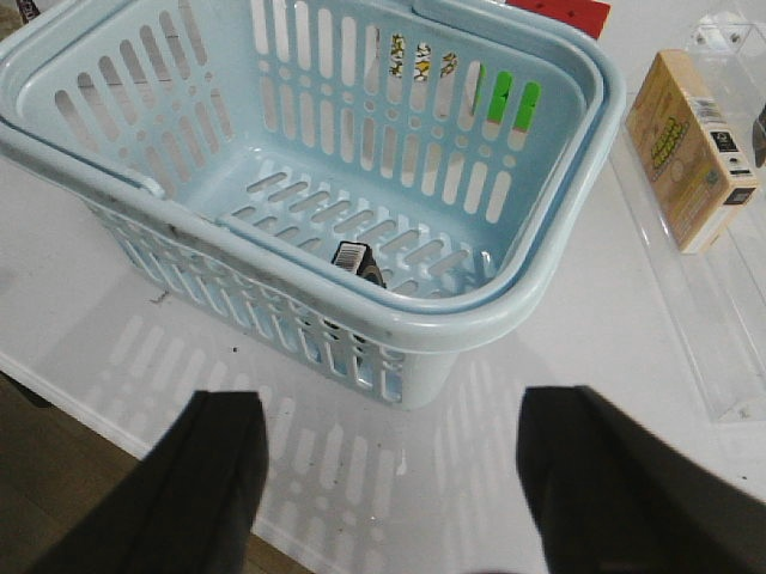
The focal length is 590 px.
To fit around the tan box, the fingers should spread 8.4 cm.
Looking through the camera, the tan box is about 45.8 cm away.
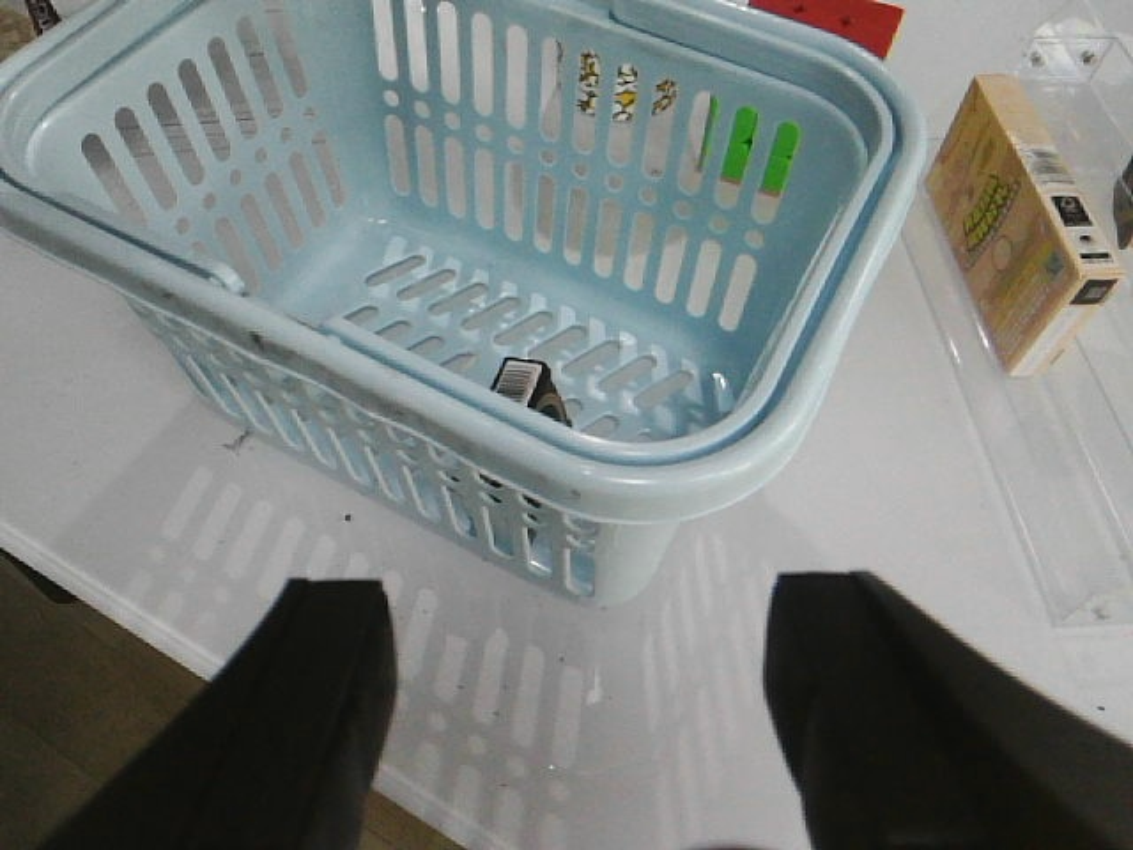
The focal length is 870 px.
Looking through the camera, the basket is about 25.3 cm away.
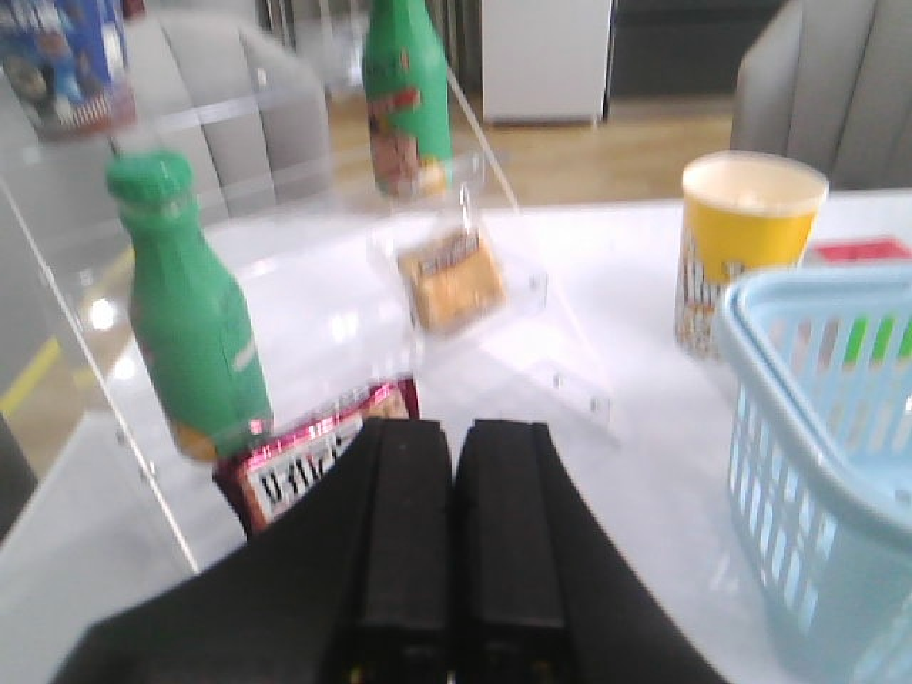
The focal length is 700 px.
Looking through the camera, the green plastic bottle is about 40.1 cm away.
